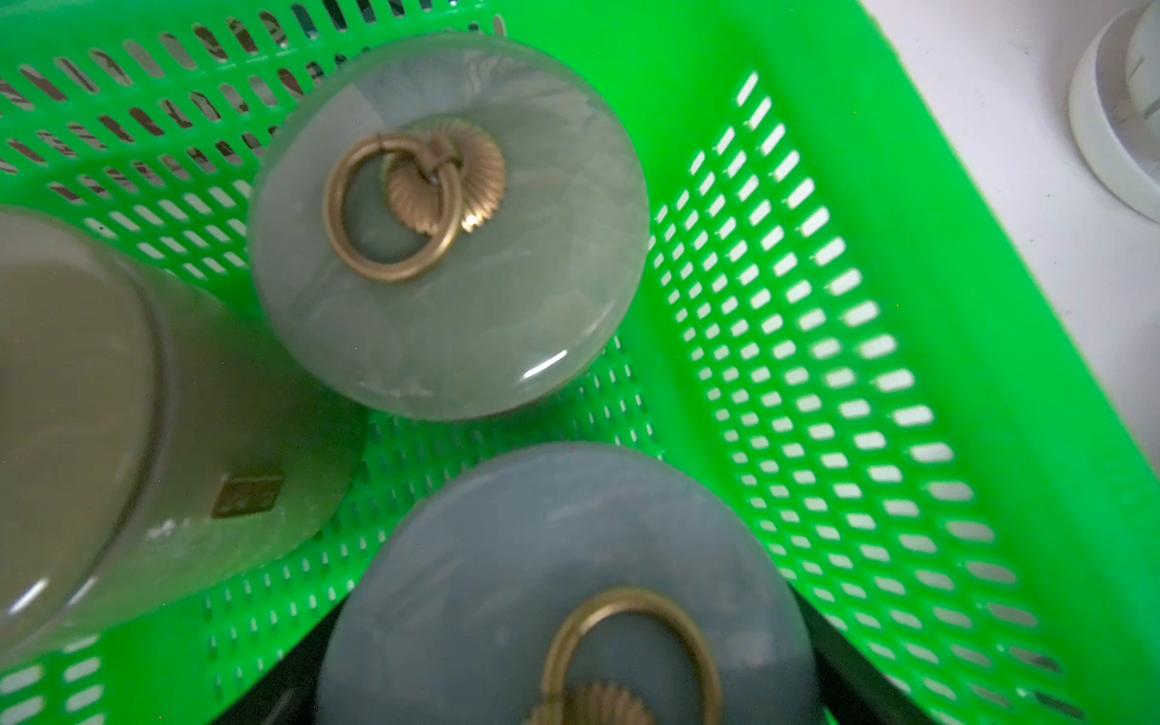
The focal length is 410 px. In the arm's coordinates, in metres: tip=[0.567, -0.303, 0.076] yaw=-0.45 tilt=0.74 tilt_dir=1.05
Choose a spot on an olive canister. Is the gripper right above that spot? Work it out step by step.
Olive canister: pixel (93, 407)
Spot straight below the gripper: (573, 584)
Gap right in the picture ≈ -0.079 m
Gap up in the picture ≈ 0.033 m
Picture right, in the arm's axes = (cos(yaw), sin(yaw)) = (cos(-0.45), sin(-0.45)) = (0.900, -0.435)
Picture up, in the arm's axes = (-sin(yaw), cos(yaw)) = (0.435, 0.900)
Move = gap right × picture right + gap up × picture up = -0.079 × (0.900, -0.435) + 0.033 × (0.435, 0.900) = (-0.057, 0.064) m
Goal = tip + move = (0.567, -0.303) + (-0.057, 0.064) = (0.510, -0.239) m
Length of the move = √((-0.057)² + 0.064²) = 0.086 m
Lined up (within 0.02 m)? 0.086 ≥ 0.02, so no
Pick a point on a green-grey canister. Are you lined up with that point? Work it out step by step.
Green-grey canister: pixel (502, 302)
Spot straight below the gripper: (573, 584)
Gap right in the picture ≈ -0.015 m
Gap up in the picture ≈ 0.051 m
Picture right, in the arm's axes = (cos(yaw), sin(yaw)) = (cos(-0.45), sin(-0.45)) = (0.900, -0.435)
Picture up, in the arm's axes = (-sin(yaw), cos(yaw)) = (0.435, 0.900)
Move = gap right × picture right + gap up × picture up = -0.015 × (0.900, -0.435) + 0.051 × (0.435, 0.900) = (0.009, 0.052) m
Goal = tip + move = (0.567, -0.303) + (0.009, 0.052) = (0.576, -0.251) m
Length of the move = √(0.009² + 0.052²) = 0.053 m
Lined up (within 0.02 m)? 0.053 ≥ 0.02, so no
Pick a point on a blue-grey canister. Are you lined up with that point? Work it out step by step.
Blue-grey canister: pixel (502, 564)
Spot straight below the gripper: (573, 584)
Gap right in the picture ≈ -0.013 m
Gap up in the picture ≈ 0.010 m
Picture right, in the arm's axes = (cos(yaw), sin(yaw)) = (cos(-0.45), sin(-0.45)) = (0.900, -0.435)
Picture up, in the arm's axes = (-sin(yaw), cos(yaw)) = (0.435, 0.900)
Move = gap right × picture right + gap up × picture up = -0.013 × (0.900, -0.435) + 0.010 × (0.435, 0.900) = (-0.007, 0.015) m
Goal = tip + move = (0.567, -0.303) + (-0.007, 0.015) = (0.560, -0.288) m
Length of the move = √((-0.007)² + 0.015²) = 0.017 m
Lined up (within 0.02 m)? 0.017 < 0.02, so yes
